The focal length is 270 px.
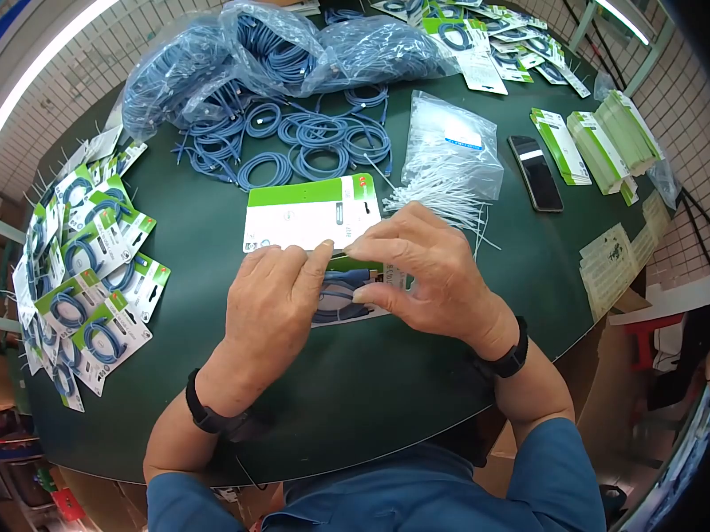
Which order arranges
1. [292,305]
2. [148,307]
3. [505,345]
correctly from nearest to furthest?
[292,305] < [505,345] < [148,307]

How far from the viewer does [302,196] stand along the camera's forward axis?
0.366 meters

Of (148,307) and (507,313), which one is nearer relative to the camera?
(507,313)

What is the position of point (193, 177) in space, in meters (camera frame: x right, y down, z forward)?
(-0.307, -0.172, 0.436)

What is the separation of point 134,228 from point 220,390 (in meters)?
0.356

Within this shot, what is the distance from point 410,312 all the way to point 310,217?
7.85 inches

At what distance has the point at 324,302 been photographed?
0.304m

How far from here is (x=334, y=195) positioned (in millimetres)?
365

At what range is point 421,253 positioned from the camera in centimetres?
19.9

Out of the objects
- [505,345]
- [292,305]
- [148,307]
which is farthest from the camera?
[148,307]

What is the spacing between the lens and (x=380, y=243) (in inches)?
8.20

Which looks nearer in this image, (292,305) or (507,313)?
(292,305)

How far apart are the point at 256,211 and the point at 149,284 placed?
223mm

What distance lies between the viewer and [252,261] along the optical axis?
0.238 m

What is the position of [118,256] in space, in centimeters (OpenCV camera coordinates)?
(-39.1, -1.5, 32.6)

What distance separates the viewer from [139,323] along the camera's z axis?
33.2 cm

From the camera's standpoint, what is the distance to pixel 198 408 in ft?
0.697

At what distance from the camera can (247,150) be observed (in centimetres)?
42.4

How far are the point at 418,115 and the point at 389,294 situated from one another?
0.357 m

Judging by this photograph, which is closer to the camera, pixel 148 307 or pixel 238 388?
pixel 238 388

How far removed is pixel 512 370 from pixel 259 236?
1.163 ft

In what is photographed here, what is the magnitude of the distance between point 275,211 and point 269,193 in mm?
31

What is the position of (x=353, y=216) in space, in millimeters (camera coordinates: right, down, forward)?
(-2, -65, 356)
